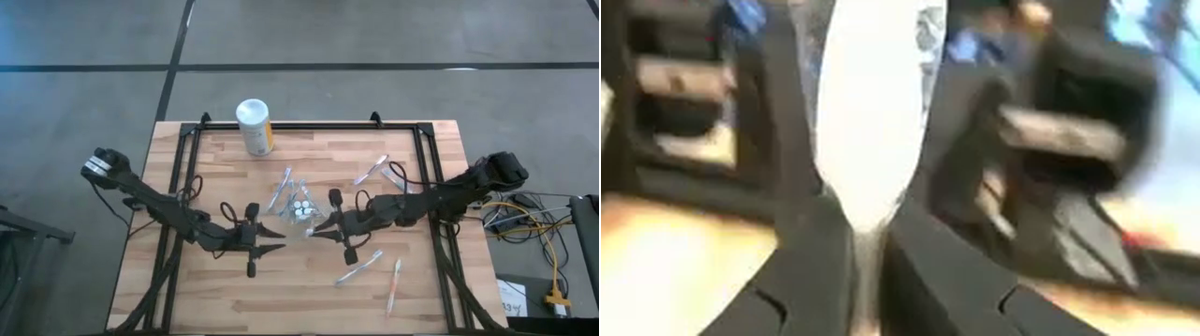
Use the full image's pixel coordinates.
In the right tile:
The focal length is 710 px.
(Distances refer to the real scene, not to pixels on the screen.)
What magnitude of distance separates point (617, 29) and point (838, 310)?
1.737ft

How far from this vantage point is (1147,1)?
13.298 feet

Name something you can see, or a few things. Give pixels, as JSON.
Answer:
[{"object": "wrapped toothbrush", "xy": [866, 55]}]

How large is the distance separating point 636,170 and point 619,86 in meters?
0.09

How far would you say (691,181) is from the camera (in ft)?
2.03

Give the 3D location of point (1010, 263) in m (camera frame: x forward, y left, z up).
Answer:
(0.603, -0.087, -0.077)

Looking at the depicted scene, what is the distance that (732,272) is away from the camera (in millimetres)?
541

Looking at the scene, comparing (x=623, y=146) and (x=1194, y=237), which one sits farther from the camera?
(x=1194, y=237)

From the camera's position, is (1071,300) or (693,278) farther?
(1071,300)

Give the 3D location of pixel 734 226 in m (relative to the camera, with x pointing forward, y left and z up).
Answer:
(0.597, 0.142, -0.050)

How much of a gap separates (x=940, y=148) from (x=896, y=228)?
133mm

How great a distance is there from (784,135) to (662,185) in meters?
0.44

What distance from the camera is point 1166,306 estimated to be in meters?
0.61

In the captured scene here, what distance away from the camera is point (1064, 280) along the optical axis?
0.60m

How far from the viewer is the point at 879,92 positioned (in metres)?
0.10

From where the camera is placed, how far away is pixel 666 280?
0.52 meters

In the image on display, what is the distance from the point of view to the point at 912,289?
0.265ft

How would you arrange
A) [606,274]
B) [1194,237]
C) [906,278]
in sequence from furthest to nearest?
1. [1194,237]
2. [606,274]
3. [906,278]
